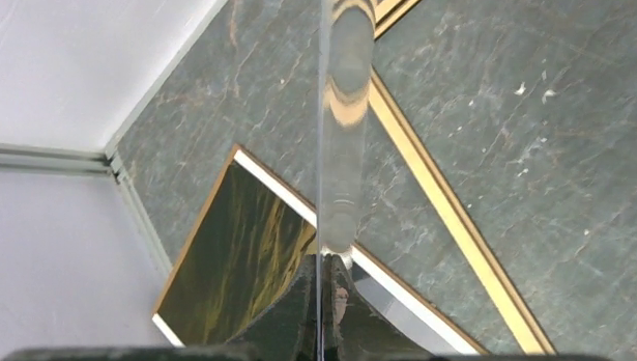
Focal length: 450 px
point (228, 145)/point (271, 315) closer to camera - point (271, 315)
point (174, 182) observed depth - 65.5cm
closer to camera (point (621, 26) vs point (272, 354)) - point (272, 354)
